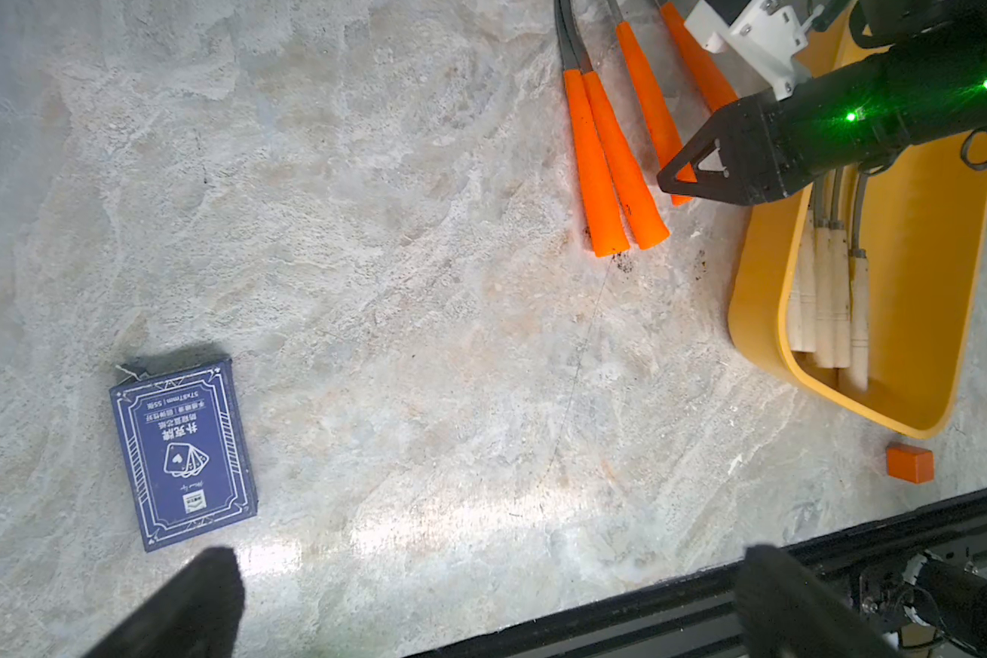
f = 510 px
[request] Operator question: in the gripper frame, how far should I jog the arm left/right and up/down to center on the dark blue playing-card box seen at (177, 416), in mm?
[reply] Left 179 mm, down 112 mm.
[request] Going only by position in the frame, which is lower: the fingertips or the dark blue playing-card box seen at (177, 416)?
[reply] The fingertips.
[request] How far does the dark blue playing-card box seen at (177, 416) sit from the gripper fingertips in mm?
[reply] 269 mm.
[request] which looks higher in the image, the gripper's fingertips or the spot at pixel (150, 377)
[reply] The spot at pixel (150, 377).
